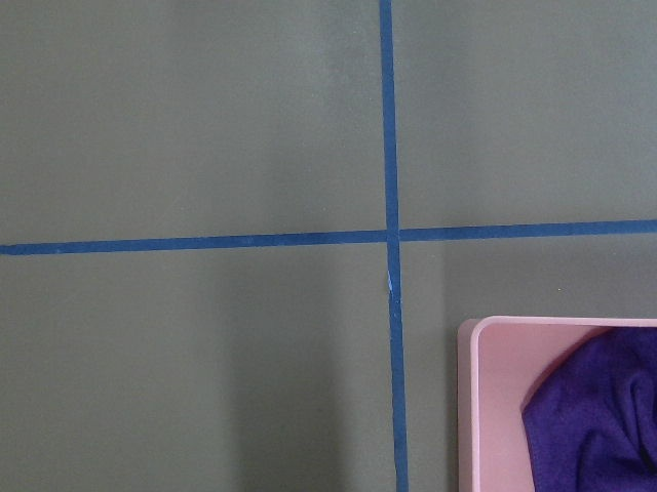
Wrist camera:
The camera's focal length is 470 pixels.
* **camera-to-point at (385, 279) distance:** 38.6 centimetres
* **the point at (549, 419) distance from the point at (607, 169):** 19.9 centimetres
* **depth at the point at (549, 419):** 35.3 centimetres
